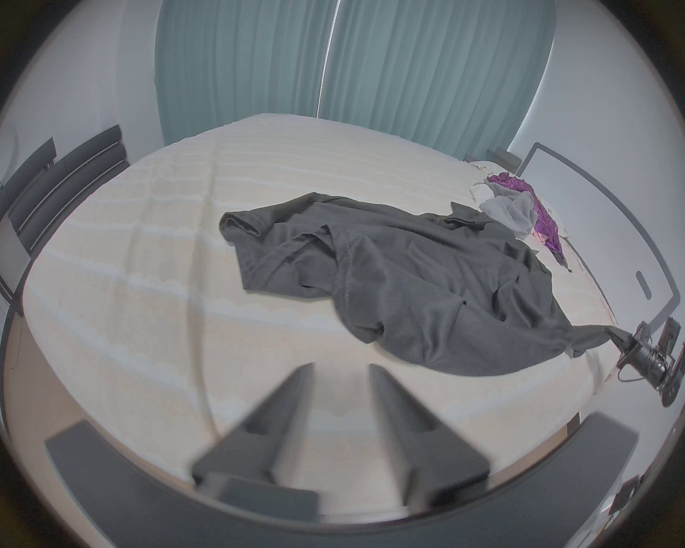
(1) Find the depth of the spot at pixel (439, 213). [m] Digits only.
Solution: 0.341
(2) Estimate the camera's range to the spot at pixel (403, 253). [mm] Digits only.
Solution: 219
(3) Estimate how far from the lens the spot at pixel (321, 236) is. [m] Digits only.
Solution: 0.193
